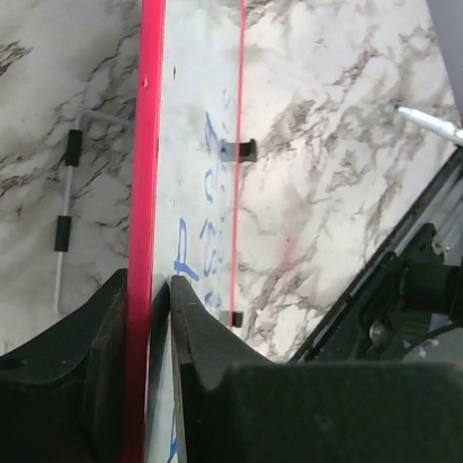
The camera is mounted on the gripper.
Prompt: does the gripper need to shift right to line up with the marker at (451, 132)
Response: Yes.

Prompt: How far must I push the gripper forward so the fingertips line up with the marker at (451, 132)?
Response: The approach-axis offset between the TCP and the marker at (451, 132) is 13.7 cm.

